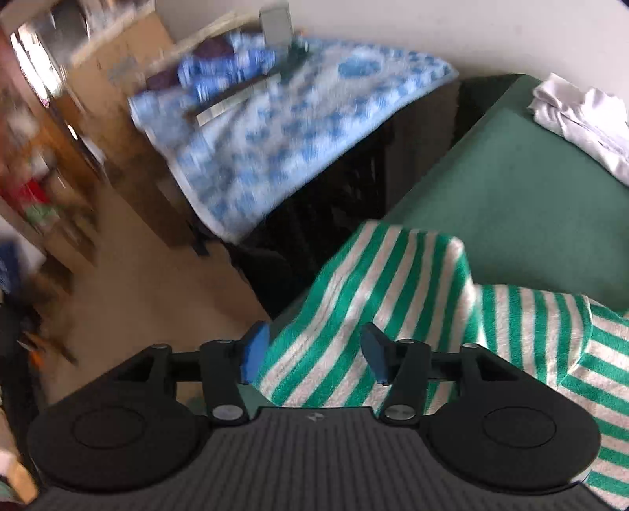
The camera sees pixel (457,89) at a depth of 448 millimeters.
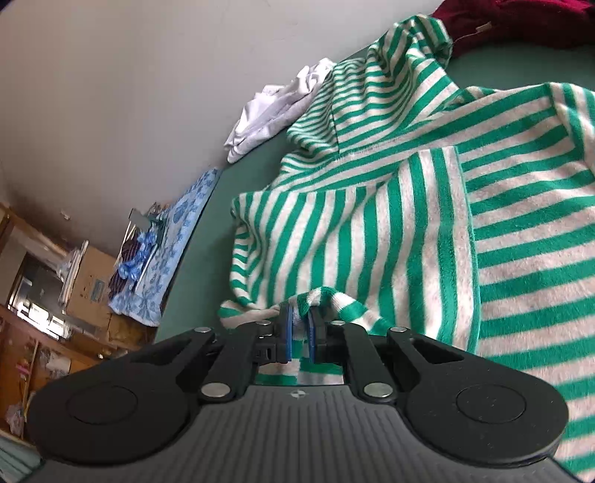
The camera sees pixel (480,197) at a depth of 142 millimeters.
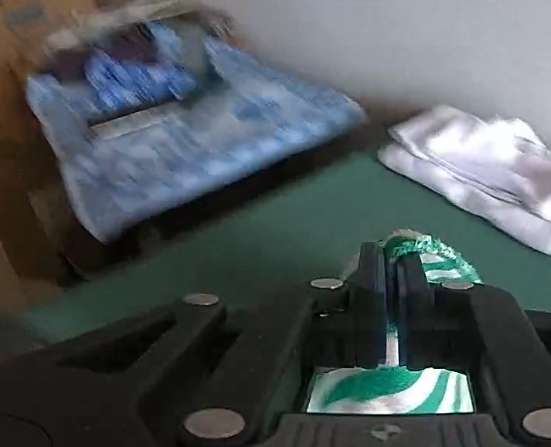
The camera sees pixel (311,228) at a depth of 619 millimeters.
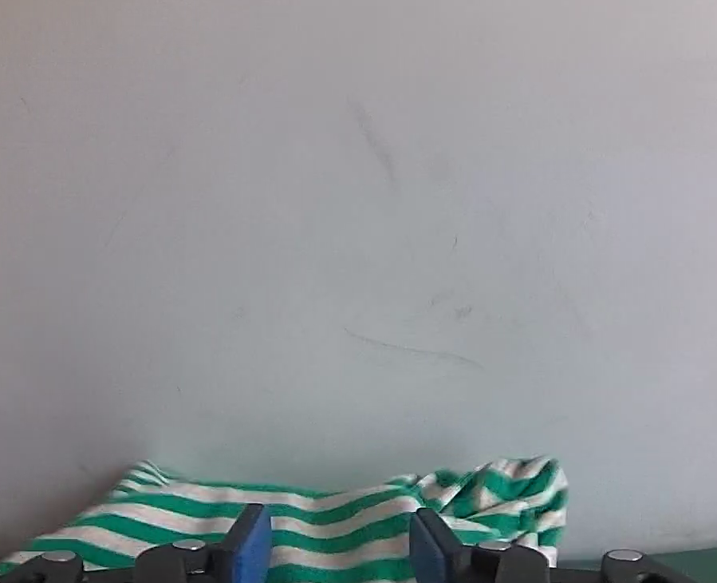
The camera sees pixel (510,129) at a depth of 232 millimeters.
